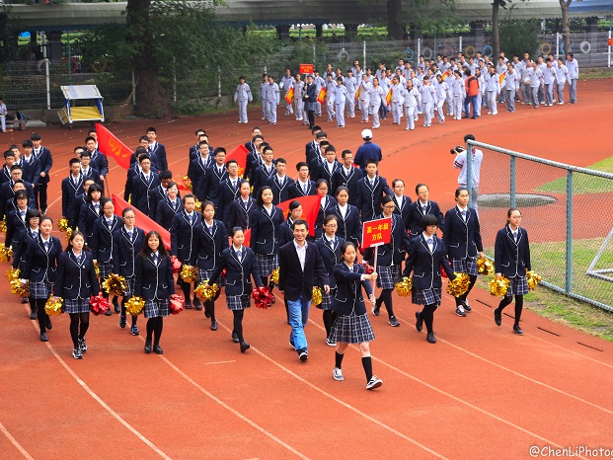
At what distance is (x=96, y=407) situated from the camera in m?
11.0

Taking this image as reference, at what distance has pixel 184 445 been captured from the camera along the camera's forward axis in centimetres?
998

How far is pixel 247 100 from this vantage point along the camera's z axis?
34829mm

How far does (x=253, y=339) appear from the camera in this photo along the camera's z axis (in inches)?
528

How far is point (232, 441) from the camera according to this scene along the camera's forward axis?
10.1m

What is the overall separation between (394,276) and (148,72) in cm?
2314

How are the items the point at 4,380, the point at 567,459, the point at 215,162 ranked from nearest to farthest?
the point at 567,459 → the point at 4,380 → the point at 215,162

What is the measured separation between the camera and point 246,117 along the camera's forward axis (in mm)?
35141

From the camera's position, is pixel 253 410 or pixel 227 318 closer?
pixel 253 410

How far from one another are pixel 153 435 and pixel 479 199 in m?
12.4

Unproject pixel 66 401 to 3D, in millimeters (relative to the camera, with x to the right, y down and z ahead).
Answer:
(-2557, 1826, 11167)

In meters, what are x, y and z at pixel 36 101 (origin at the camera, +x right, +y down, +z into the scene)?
(-8.96, -4.27, 34.71)

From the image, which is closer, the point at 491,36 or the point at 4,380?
the point at 4,380

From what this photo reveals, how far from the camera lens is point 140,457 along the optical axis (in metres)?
9.73

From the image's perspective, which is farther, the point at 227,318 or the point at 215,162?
the point at 215,162

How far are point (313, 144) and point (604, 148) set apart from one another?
12.4 m

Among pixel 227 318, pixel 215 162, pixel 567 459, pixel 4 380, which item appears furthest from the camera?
pixel 215 162

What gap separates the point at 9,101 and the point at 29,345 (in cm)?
2250

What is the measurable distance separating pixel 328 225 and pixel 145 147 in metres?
6.92

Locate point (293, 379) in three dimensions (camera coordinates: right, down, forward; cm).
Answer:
(-15, 169, 1188)

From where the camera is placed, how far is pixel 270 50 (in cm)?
3940

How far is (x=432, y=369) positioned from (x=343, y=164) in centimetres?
583

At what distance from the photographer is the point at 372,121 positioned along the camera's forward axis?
3442cm
